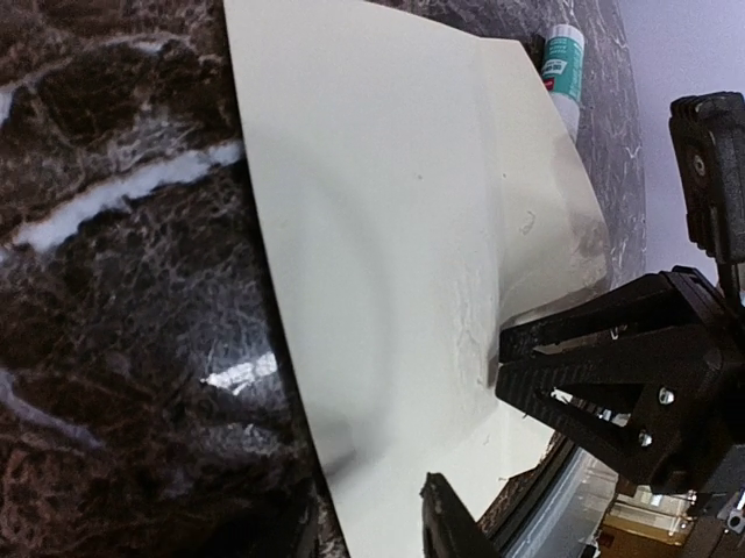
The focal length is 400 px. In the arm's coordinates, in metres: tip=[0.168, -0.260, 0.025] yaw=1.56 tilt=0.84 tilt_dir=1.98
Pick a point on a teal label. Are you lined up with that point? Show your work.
Teal label: at (562, 61)
Spot straight below the gripper: (339, 474)
Offset right in the image ~ 0.140 m
Offset up in the image ~ 0.158 m
Image right, in the arm's axes = (cos(yaw), sin(yaw)) = (cos(1.56), sin(1.56)) = (0.011, 1.000)
Image up, in the arm's axes = (-sin(yaw), cos(yaw)) = (-1.000, 0.011)
Move = offset right * image right + offset up * image up = 0.140 * (0.011, 1.000) + 0.158 * (-1.000, 0.011) = (-0.156, 0.142) m
Goal = tip + move = (0.168, -0.260) + (-0.156, 0.142) = (0.012, -0.118) m
Length of the move = sqrt((-0.156)**2 + 0.142**2) = 0.211 m
Lined up (within 0.02 m)? 0.211 >= 0.02, so no
